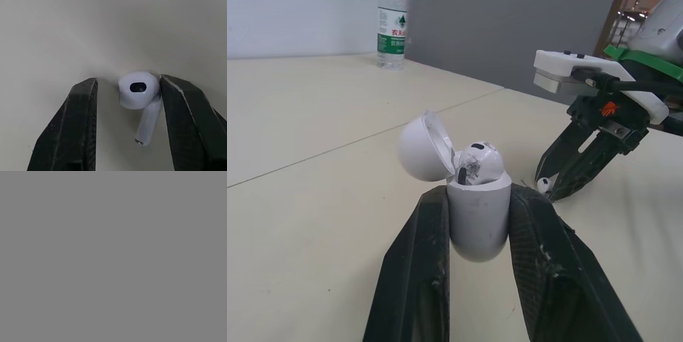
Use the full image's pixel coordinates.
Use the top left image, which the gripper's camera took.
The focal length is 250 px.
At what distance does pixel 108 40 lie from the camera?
110 millimetres

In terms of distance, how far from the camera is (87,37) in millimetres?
111

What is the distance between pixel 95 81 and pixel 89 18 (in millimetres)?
34

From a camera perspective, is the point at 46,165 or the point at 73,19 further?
the point at 73,19

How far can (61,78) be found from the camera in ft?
0.38

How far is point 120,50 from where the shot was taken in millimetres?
110

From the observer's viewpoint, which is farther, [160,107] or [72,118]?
[160,107]

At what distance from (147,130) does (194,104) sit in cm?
4.1

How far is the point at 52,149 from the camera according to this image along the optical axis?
0.07m

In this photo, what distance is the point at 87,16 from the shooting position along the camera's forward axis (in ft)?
0.36

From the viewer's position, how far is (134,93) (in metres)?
0.10

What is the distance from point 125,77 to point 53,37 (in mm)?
38

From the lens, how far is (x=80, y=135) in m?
0.07

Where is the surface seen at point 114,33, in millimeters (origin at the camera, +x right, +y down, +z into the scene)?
(0, -23, 109)

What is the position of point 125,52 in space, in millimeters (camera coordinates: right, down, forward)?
(6, -15, 109)

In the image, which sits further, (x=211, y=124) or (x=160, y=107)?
(x=160, y=107)

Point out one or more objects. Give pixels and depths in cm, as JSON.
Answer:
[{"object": "earbud", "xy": [139, 91], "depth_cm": 10.5}]
